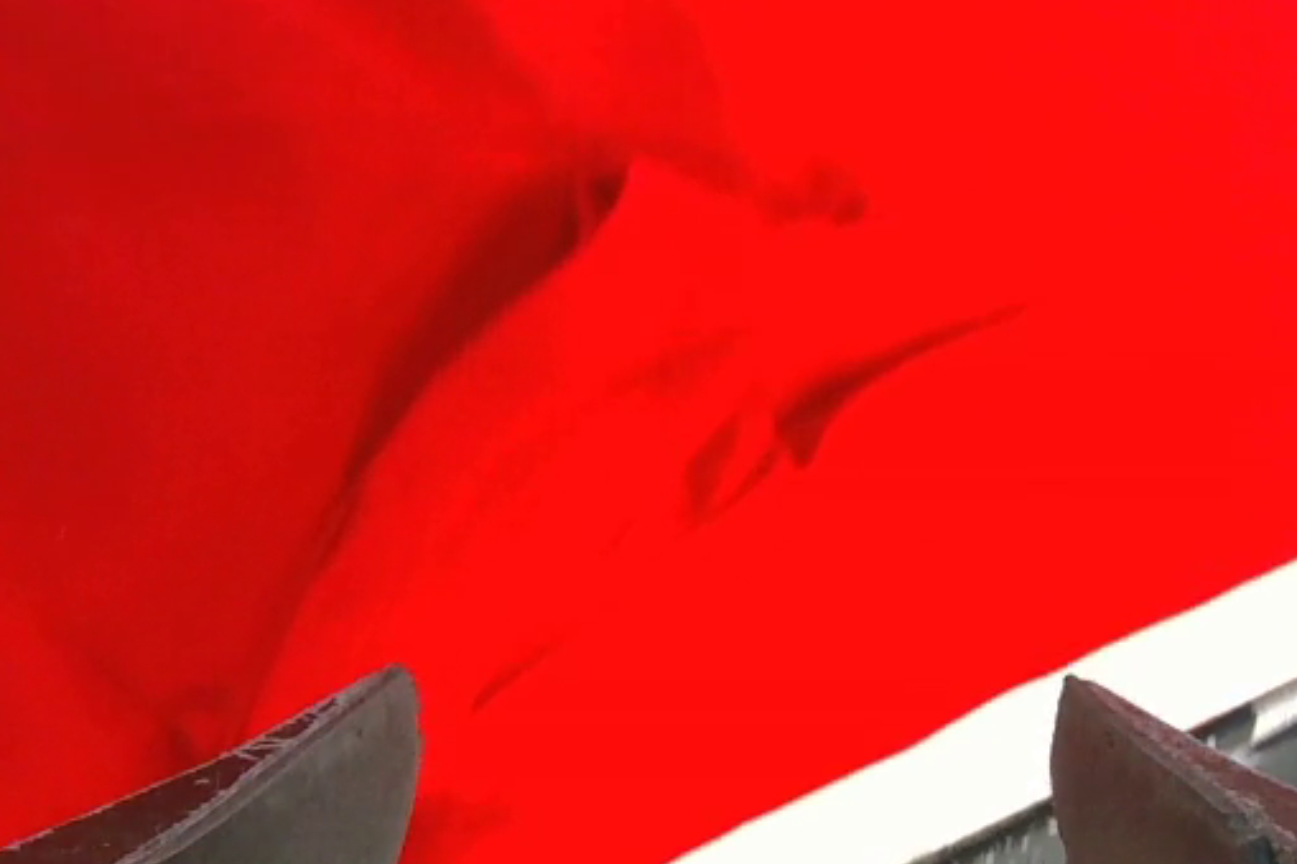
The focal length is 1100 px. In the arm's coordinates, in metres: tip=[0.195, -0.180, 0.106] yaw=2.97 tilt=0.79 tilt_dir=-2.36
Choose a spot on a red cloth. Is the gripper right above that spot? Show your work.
Red cloth: at (714, 332)
Spot straight below the gripper: (506, 549)
Error right in the image ≈ 0.049 m
Error up in the image ≈ 0.042 m
Image right, in the arm's axes = (cos(yaw), sin(yaw)) = (cos(2.97), sin(2.97)) = (-0.985, 0.171)
Image up, in the arm's axes = (-sin(yaw), cos(yaw)) = (-0.171, -0.985)
Move = error right × image right + error up × image up = 0.049 × (-0.985, 0.171) + 0.042 × (-0.171, -0.985) = (-0.055, -0.033) m
New position = tip + move = (0.195, -0.180) + (-0.055, -0.033) = (0.140, -0.213) m
Length of the move = √((-0.055)² + (-0.033)²) = 0.064 m
Lined up (within 0.02 m)? 0.064 ≥ 0.02, so no
